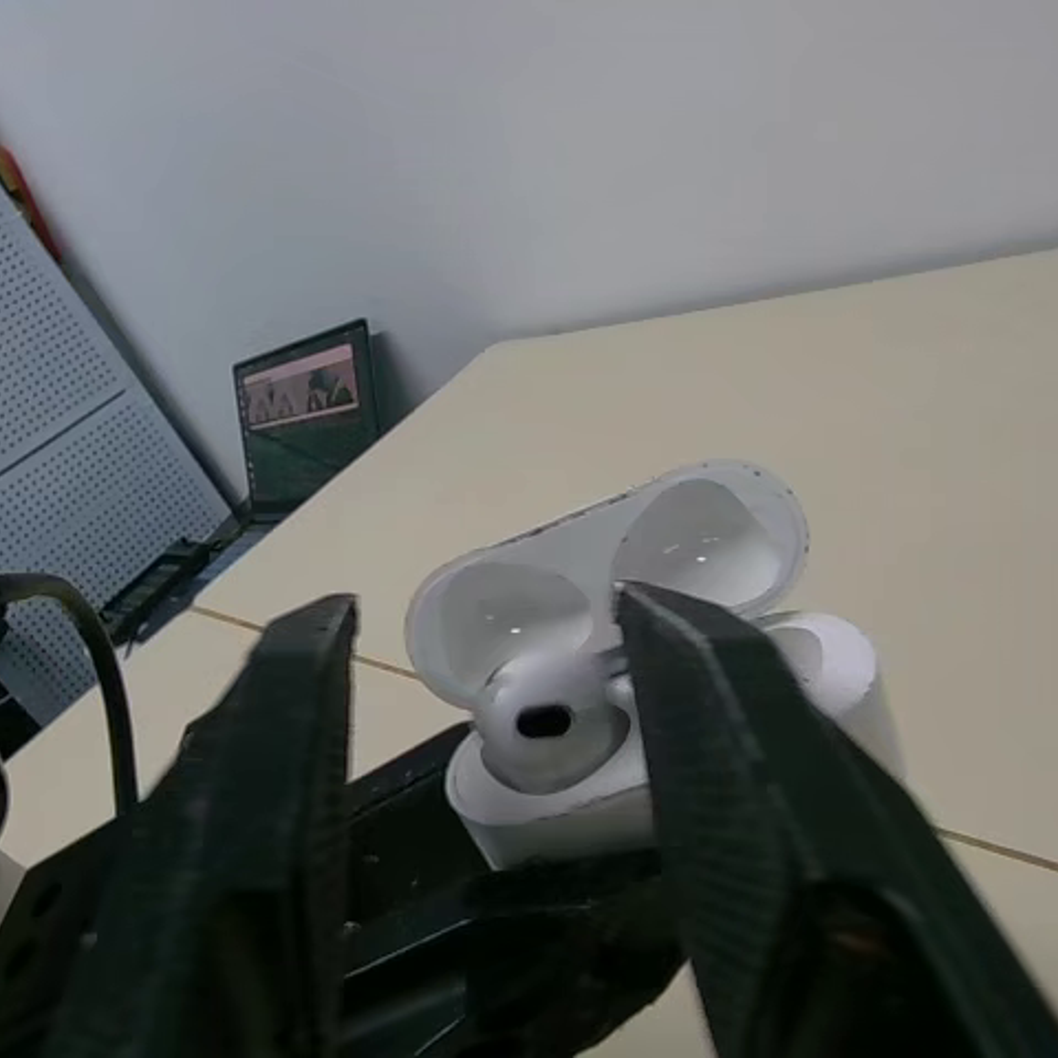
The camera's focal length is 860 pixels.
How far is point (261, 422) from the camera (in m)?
1.058
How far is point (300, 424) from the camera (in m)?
1.009
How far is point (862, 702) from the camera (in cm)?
8.5
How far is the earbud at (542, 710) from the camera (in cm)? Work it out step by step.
True size ≈ 1.7 cm
Edges: (520, 657), (574, 782)
Apparent size = √((574 - 520)² + (782 - 657)²) = 136 px
Depth = focal length · true size / apparent size = 860 · 1.7 / 136 = 10.8 cm
